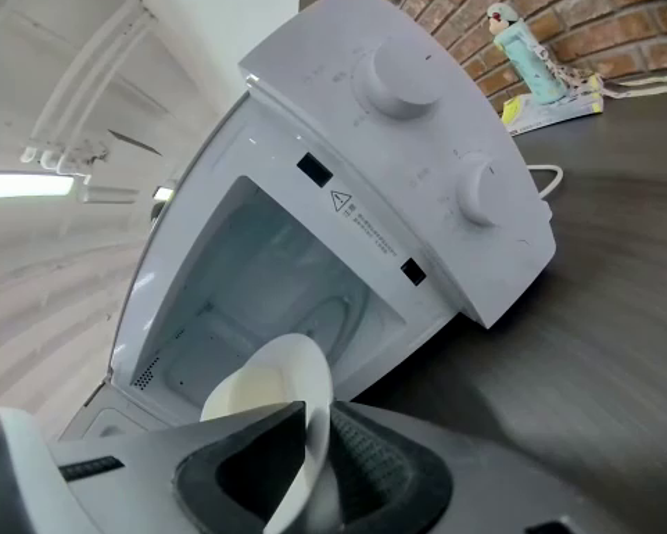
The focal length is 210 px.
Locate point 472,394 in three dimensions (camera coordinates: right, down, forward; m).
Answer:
(0.110, 0.094, 0.128)

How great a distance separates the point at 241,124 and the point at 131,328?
8.06 inches

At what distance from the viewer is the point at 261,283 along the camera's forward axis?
422 millimetres

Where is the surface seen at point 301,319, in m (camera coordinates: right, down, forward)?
(-0.060, 0.098, 0.378)

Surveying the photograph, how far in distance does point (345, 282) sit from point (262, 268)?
181 mm

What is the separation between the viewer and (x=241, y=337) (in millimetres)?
410

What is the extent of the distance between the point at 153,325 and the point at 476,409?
284 mm

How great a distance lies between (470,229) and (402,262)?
0.174 ft

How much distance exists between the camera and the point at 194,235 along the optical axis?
134 millimetres

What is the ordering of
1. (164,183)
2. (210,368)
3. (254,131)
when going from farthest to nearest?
(164,183) → (210,368) → (254,131)

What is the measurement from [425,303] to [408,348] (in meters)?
0.05

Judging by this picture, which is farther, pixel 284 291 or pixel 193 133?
pixel 193 133

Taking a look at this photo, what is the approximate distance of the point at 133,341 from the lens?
0.15m

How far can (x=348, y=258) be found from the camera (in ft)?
0.49

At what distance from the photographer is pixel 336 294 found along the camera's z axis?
34.2 cm

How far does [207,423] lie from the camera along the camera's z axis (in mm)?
59

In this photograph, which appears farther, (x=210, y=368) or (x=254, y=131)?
(x=210, y=368)

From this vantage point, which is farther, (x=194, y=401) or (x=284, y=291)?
(x=284, y=291)

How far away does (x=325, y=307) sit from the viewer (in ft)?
1.12

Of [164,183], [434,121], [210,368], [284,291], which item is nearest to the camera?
[434,121]

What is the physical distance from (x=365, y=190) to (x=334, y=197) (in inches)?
0.82

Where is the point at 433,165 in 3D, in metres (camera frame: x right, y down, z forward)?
(0.054, -0.056, 0.106)

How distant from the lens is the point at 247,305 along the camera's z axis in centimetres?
42.9
